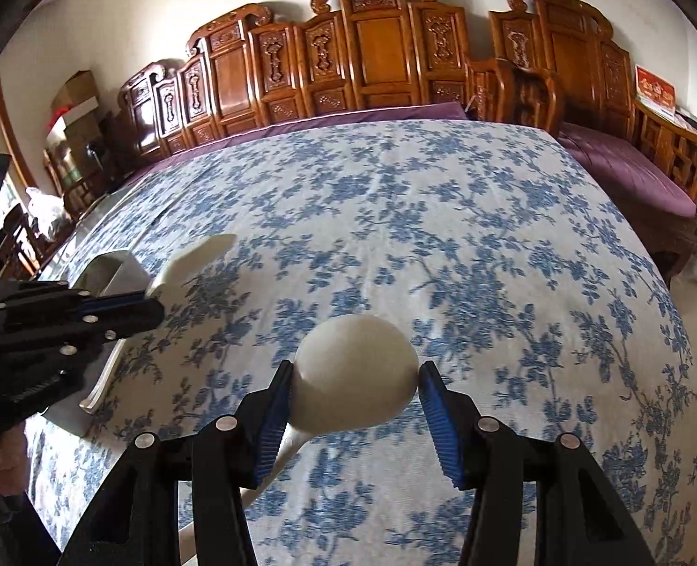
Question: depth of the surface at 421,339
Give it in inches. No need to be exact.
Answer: Around 7in.

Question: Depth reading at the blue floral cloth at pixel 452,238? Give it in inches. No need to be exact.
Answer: It's roughly 10in from the lens.

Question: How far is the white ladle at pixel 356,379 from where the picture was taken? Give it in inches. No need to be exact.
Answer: Roughly 4in from the viewpoint.

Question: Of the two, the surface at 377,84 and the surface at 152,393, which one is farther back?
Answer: The surface at 377,84 is the more distant one.

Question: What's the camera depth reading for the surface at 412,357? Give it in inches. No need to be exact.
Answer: Around 5in.

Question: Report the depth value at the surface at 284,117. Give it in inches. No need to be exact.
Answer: The surface at 284,117 sits about 44in away.

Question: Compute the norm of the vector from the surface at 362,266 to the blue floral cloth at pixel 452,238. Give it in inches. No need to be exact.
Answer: Just about 3in.

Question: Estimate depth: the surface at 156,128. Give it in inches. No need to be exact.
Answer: Maybe 50in.

